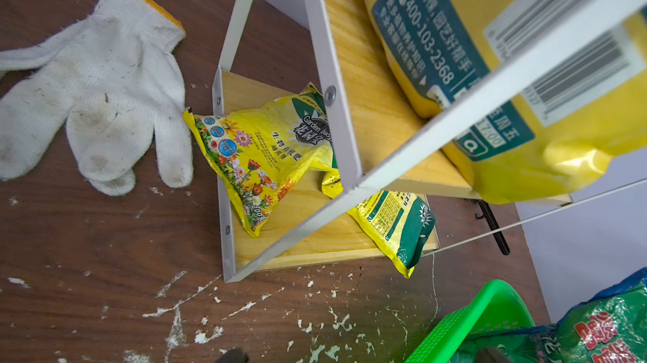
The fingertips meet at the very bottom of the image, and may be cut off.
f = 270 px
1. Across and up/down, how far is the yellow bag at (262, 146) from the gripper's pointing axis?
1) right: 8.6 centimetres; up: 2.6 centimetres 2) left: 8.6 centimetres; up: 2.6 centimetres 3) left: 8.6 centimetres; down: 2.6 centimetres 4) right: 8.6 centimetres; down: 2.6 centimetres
2
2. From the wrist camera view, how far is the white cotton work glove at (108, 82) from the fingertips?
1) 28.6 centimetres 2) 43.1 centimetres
1
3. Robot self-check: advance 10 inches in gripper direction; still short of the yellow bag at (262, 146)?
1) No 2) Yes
1
